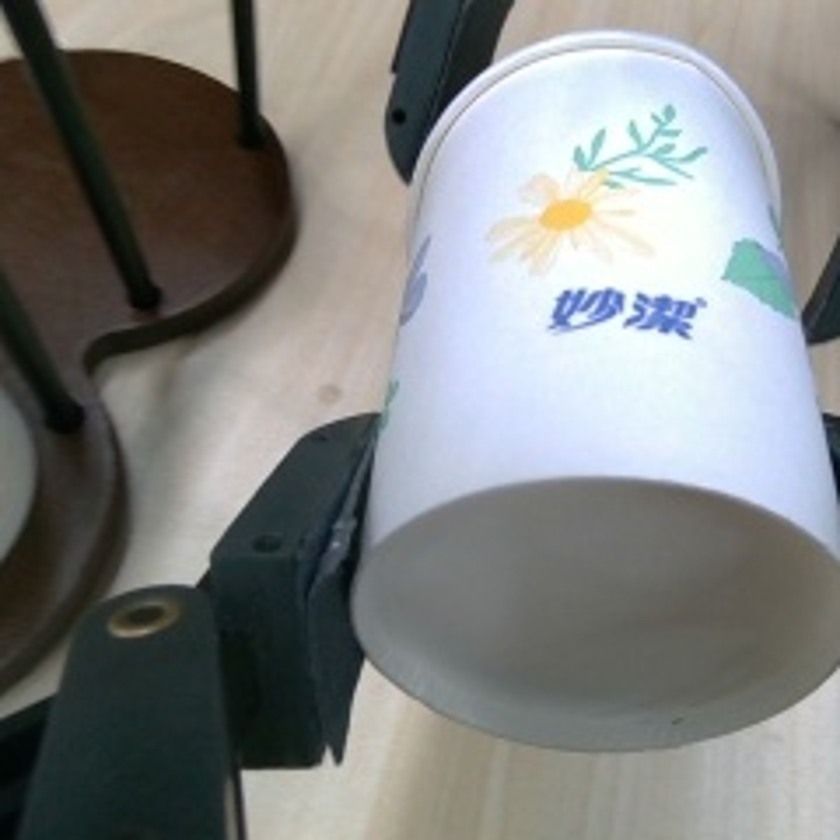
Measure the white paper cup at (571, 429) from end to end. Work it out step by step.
True span ~ 8.7 cm
Edges: (503, 64), (631, 748)
Span in the image = sqrt((631 - 503)**2 + (748 - 64)**2) = 696 px
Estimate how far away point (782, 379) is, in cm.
7.4
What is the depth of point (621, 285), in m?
0.073
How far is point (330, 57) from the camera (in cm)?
26.9
